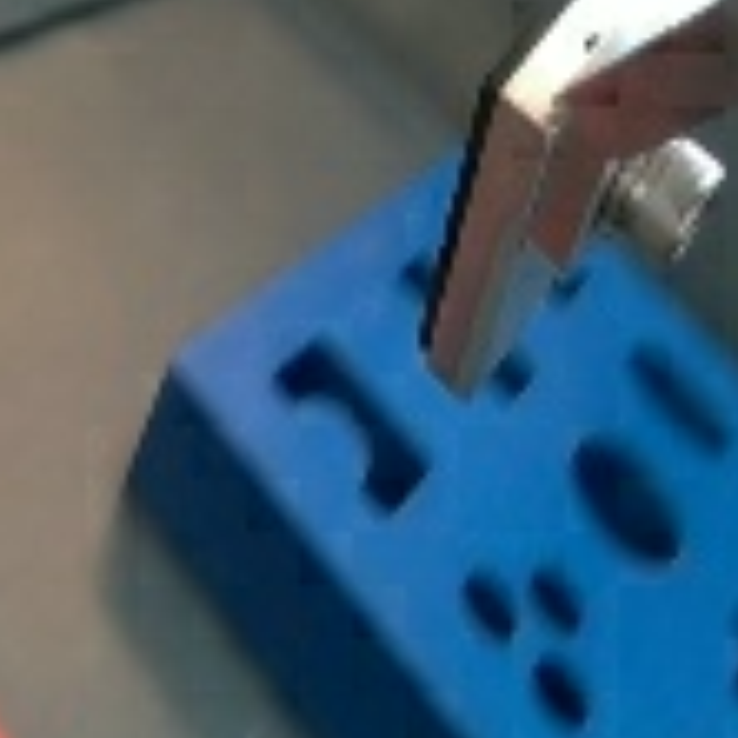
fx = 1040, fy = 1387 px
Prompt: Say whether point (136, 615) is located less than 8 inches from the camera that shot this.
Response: no

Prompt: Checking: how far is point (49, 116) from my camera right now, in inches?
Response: 17.1 inches

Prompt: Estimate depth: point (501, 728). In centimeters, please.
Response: 30.7 centimeters

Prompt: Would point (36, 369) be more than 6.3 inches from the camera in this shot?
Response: yes

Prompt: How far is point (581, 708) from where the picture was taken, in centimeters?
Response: 33.0 centimeters

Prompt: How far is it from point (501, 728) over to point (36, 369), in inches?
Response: 7.0 inches

